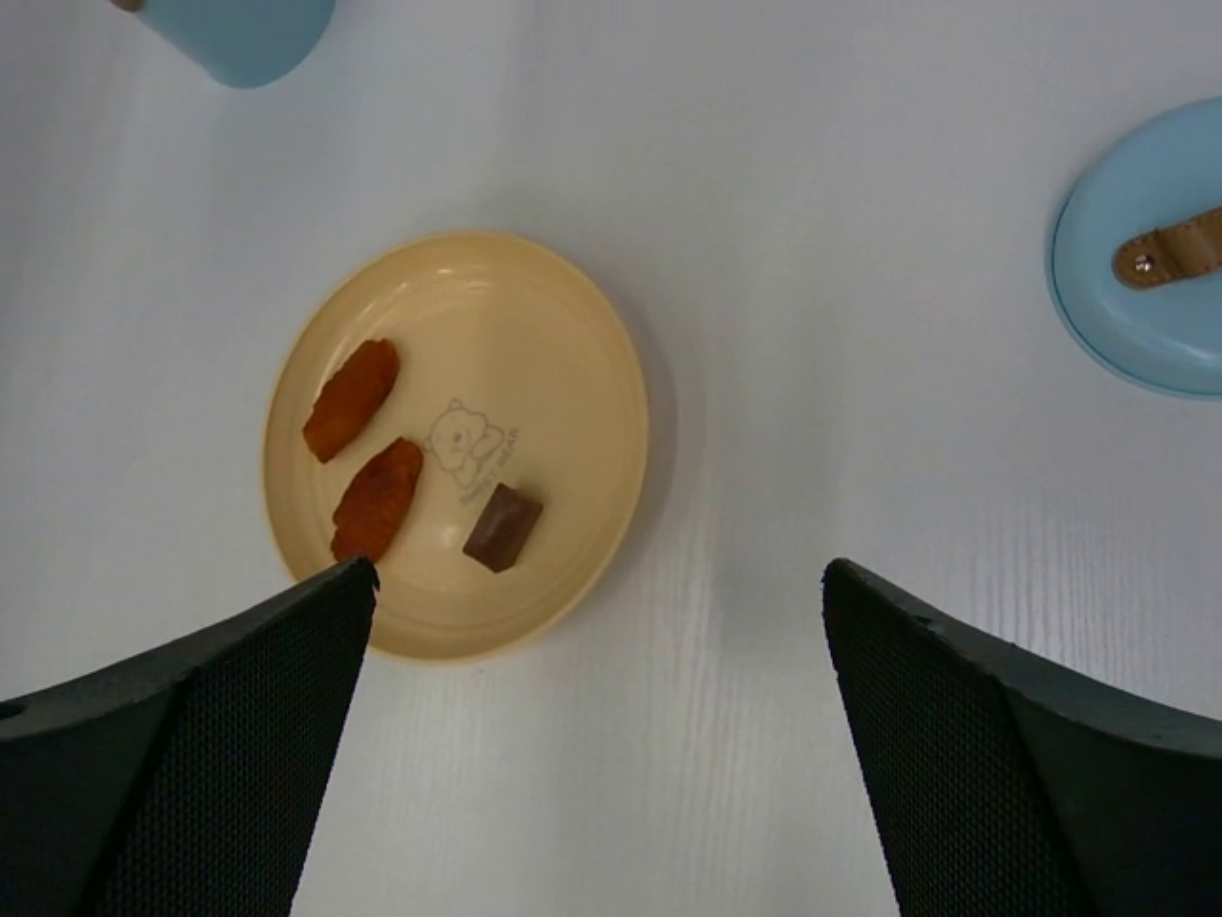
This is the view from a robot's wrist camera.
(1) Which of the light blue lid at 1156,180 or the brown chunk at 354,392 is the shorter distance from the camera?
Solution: The light blue lid.
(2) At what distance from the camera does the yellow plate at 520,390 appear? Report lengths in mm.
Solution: 352 millimeters.
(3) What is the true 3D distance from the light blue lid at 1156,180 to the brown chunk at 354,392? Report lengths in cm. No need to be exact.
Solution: 34 centimeters.
